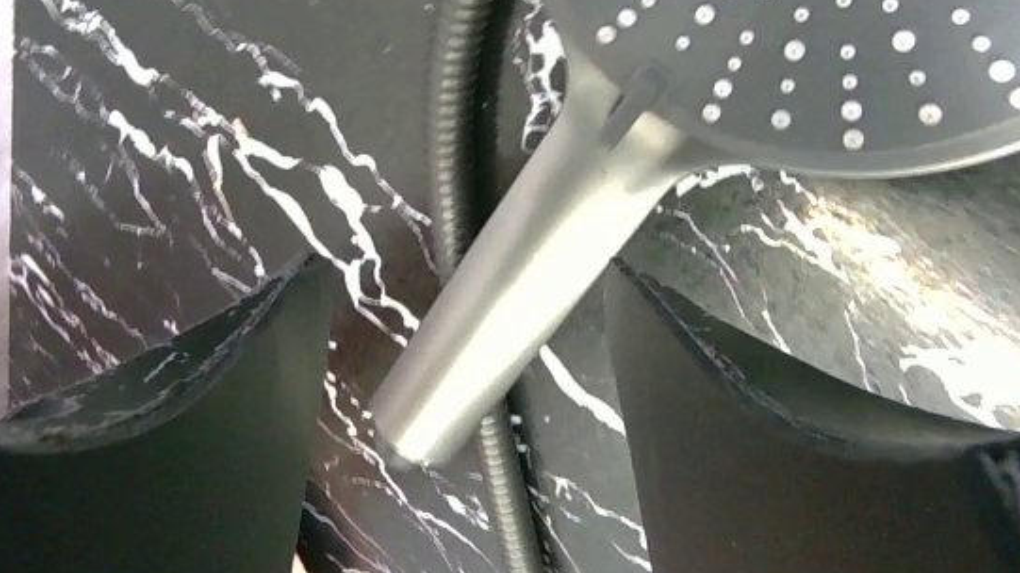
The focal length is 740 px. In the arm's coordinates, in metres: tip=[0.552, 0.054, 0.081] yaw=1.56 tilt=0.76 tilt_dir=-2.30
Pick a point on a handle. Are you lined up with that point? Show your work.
Handle: pixel (609, 157)
Spot straight below the gripper: (542, 220)
Gap right in the picture ≈ 0.015 m
Gap up in the picture ≈ 0.018 m
Picture right, in the arm's axes = (cos(yaw), sin(yaw)) = (cos(1.56), sin(1.56)) = (0.011, 1.000)
Picture up, in the arm's axes = (-sin(yaw), cos(yaw)) = (-1.000, 0.011)
Move = gap right × picture right + gap up × picture up = 0.015 × (0.011, 1.000) + 0.018 × (-1.000, 0.011) = (-0.018, 0.015) m
Goal = tip + move = (0.552, 0.054) + (-0.018, 0.015) = (0.534, 0.069) m
Length of the move = √((-0.018)² + 0.015²) = 0.023 m
Lined up (within 0.02 m)? 0.023 ≥ 0.02, so no
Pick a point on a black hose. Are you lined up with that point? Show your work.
Black hose: pixel (468, 2)
Spot straight below the gripper: (542, 220)
Gap right in the picture ≈ -0.031 m
Gap up in the picture ≈ 0.045 m
Picture right, in the arm's axes = (cos(yaw), sin(yaw)) = (cos(1.56), sin(1.56)) = (0.011, 1.000)
Picture up, in the arm's axes = (-sin(yaw), cos(yaw)) = (-1.000, 0.011)
Move = gap right × picture right + gap up × picture up = -0.031 × (0.011, 1.000) + 0.045 × (-1.000, 0.011) = (-0.045, -0.031) m
Goal = tip + move = (0.552, 0.054) + (-0.045, -0.031) = (0.507, 0.023) m
Length of the move = √((-0.045)² + (-0.031)²) = 0.055 m
Lined up (within 0.02 m)? 0.055 ≥ 0.02, so no
